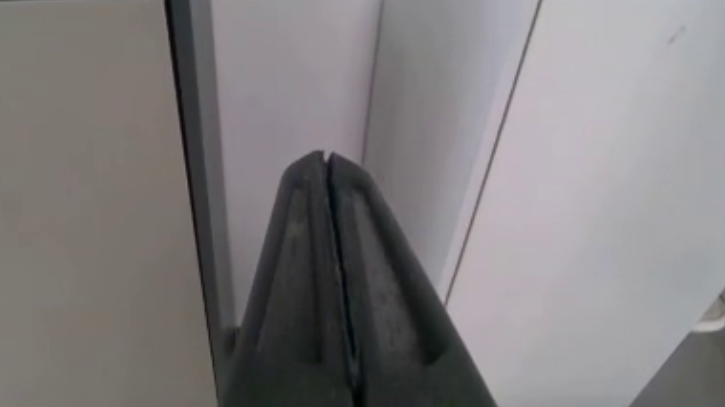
### Tell me how far into the scene pixel 131,362 sits, measured from the camera. Answer in inches. A rough figure will do.
Somewhere near 20 inches.

### Tell me how far into the scene pixel 0,232 sits, measured from the camera. Answer in inches. A rough figure will do.
Somewhere near 15 inches.

### Tell me how far into the scene pixel 264,119 sits, measured from the camera. Answer in inches. A rough figure will do.
Somewhere near 27 inches.

